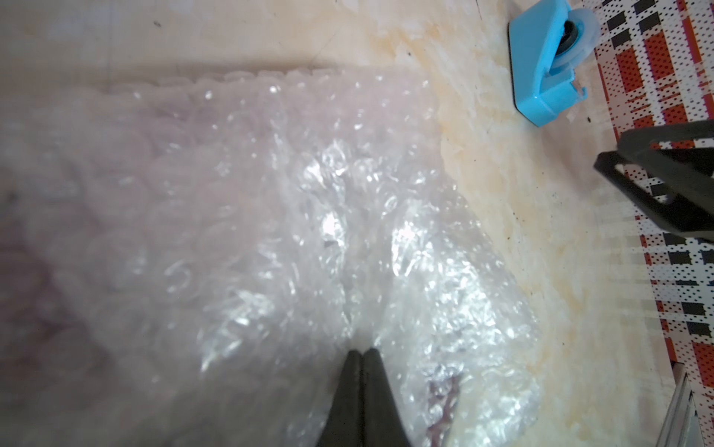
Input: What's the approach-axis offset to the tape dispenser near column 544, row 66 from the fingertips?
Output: About 19.3 cm, forward only.
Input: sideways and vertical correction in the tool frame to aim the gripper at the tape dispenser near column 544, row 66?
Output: Move 16.6 cm right and 10.2 cm up.
